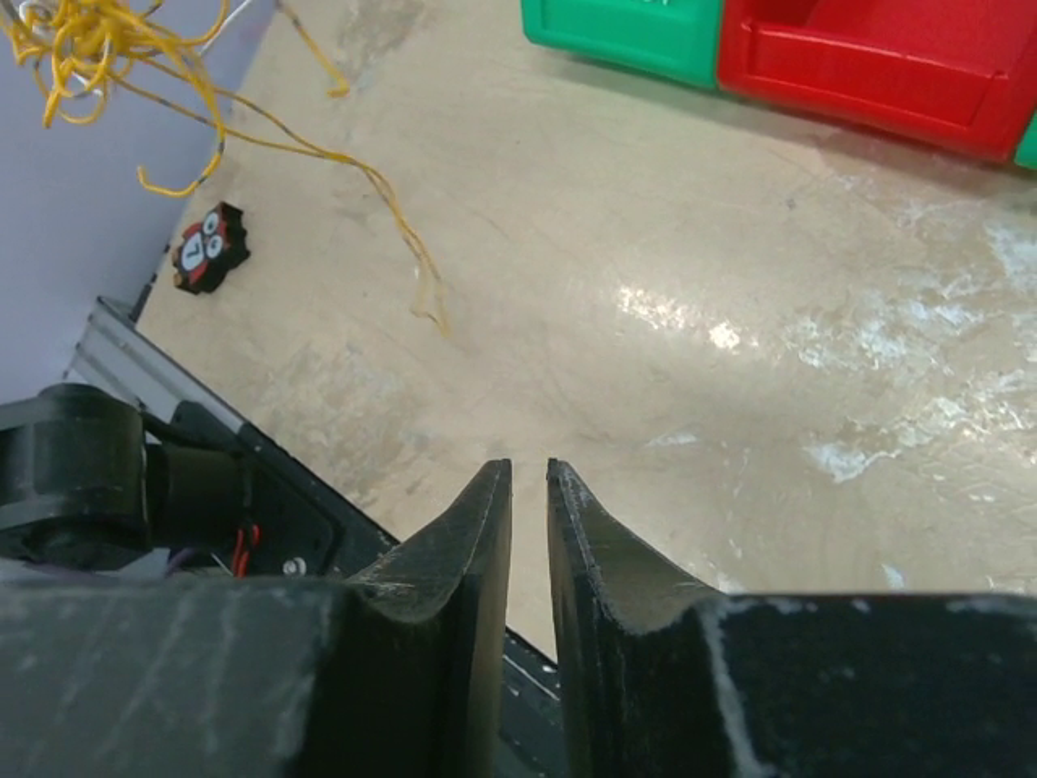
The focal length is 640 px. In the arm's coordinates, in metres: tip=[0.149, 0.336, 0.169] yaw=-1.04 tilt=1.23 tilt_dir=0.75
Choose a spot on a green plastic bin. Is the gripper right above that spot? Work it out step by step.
Green plastic bin: pixel (668, 39)
Spot straight below the gripper: (715, 528)
Offset right in the image ≈ 0.011 m, ignoring height (the point only appears left of the landing spot because of the viewpoint)
Offset up in the image ≈ 0.215 m
Image right, in the arm's axes = (cos(yaw), sin(yaw)) = (cos(-1.04), sin(-1.04)) = (0.506, -0.862)
Image up, in the arm's axes = (-sin(yaw), cos(yaw)) = (0.862, 0.506)
Move = offset right × image right + offset up × image up = 0.011 × (0.506, -0.862) + 0.215 × (0.862, 0.506) = (0.191, 0.099) m
New position = tip + move = (0.149, 0.336) + (0.191, 0.099) = (0.340, 0.435) m
Distance to move = √(0.191² + 0.099²) = 0.215 m
Lined up (within 0.02 m)? 0.215 ≥ 0.02, so no
